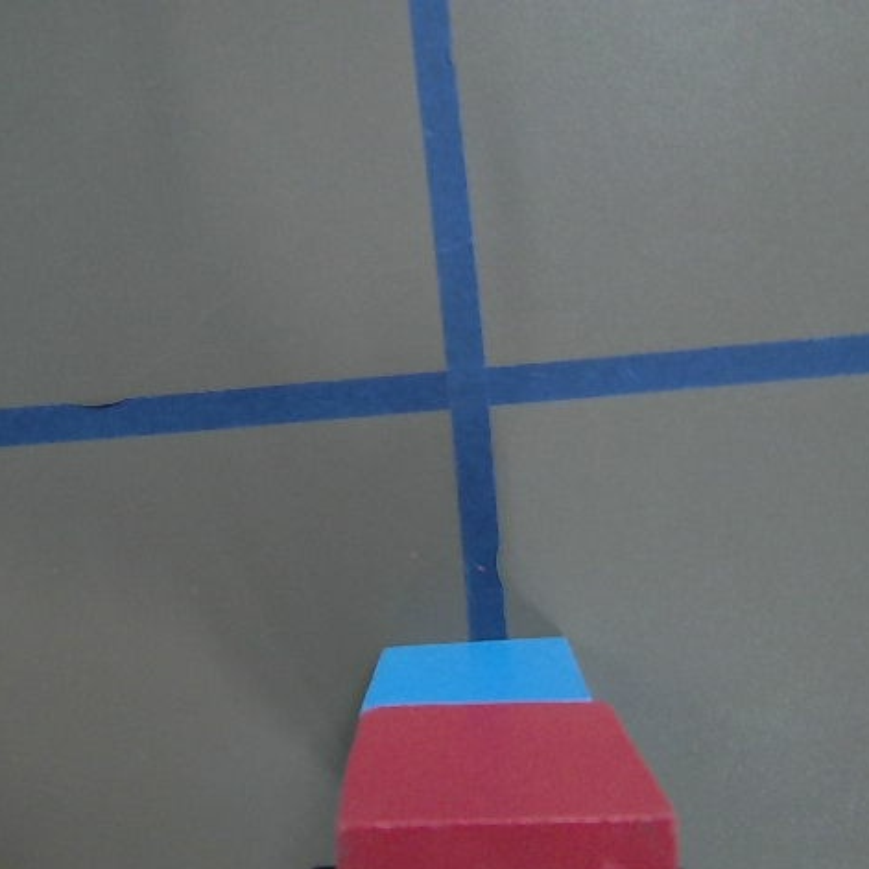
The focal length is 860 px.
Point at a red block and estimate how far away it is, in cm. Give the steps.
Location: (467, 794)
Endpoints: (344, 794), (665, 794)
Span in pixels = 665 - 344 = 321 px
Real span ≈ 5.1 cm
Distance from the camera = focal length · real span / span in pixels = 860 · 5.1 / 321 = 13.7 cm
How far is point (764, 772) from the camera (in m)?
0.224
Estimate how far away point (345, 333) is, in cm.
22.2
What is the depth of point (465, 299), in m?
0.221
